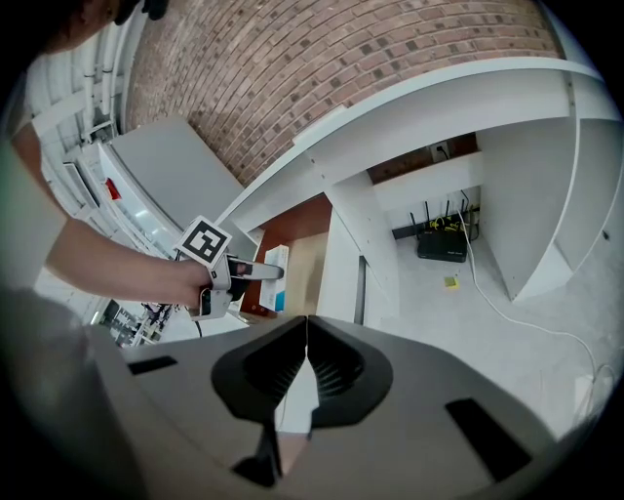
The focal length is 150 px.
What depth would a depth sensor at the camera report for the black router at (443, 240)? 628 mm
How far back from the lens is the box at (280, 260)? 293 mm
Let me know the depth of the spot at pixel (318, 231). 451 mm
